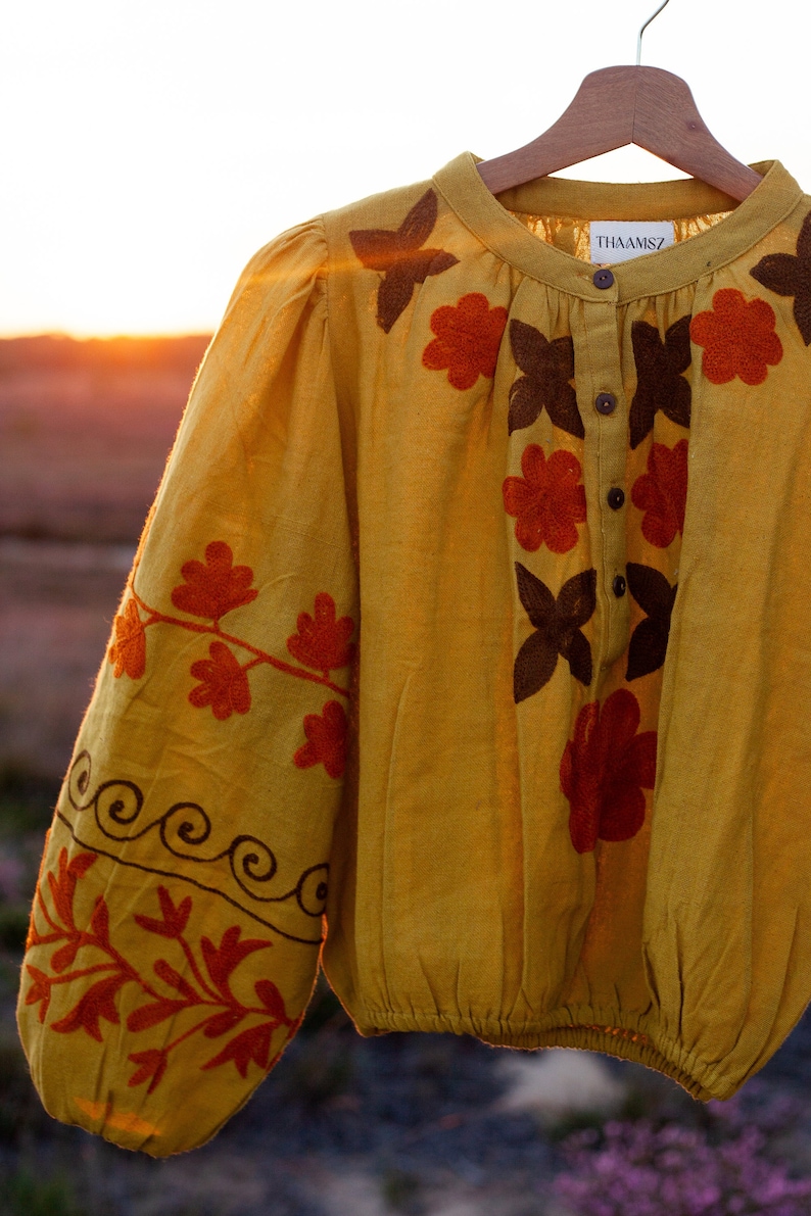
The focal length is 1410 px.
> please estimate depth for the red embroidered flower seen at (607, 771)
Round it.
0.90m
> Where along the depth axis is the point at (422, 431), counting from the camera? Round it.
0.84m
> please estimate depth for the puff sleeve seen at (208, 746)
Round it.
0.85m
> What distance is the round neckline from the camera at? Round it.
0.91m
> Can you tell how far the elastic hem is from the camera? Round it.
0.91m
